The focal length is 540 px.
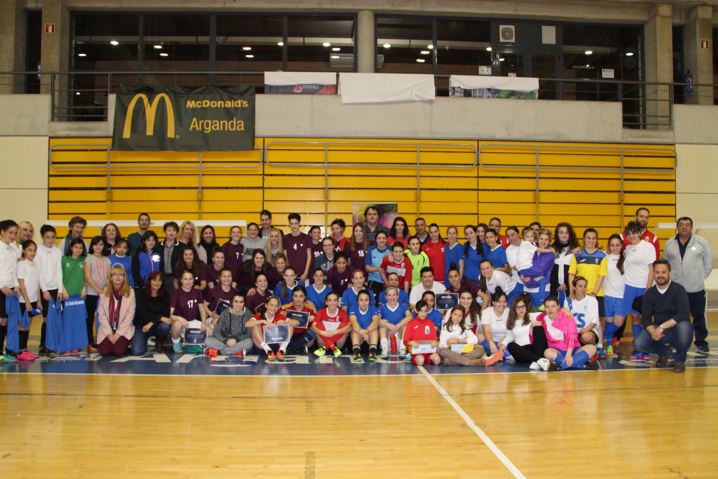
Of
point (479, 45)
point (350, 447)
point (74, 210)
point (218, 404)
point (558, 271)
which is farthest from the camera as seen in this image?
point (479, 45)

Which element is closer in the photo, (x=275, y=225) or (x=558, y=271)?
(x=558, y=271)

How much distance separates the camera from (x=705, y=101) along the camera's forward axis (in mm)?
14227

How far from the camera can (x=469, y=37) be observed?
1479 cm

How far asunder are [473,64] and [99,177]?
416 inches

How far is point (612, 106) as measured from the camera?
42.0ft

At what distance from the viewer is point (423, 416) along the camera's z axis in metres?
4.75

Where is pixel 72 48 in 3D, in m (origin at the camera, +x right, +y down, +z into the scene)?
(-7.17, -4.77, 13.56)

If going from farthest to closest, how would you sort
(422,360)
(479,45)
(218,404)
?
1. (479,45)
2. (422,360)
3. (218,404)

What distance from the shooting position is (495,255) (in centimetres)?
832

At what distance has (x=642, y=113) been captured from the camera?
14.0 metres

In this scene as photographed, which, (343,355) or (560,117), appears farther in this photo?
(560,117)

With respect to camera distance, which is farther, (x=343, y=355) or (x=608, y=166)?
(x=608, y=166)

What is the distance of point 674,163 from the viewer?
42.8ft

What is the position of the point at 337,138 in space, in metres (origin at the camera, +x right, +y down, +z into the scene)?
(-0.49, -2.28, 12.25)

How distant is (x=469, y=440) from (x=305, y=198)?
872cm

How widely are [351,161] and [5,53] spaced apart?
8784mm

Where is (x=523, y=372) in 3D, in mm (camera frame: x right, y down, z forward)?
(1983, 1605, 6568)

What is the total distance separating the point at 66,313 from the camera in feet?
25.1

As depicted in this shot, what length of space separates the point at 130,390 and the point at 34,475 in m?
2.12

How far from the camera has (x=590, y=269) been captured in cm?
794

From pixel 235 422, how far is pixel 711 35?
15.7 meters

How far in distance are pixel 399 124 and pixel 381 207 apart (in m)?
1.92
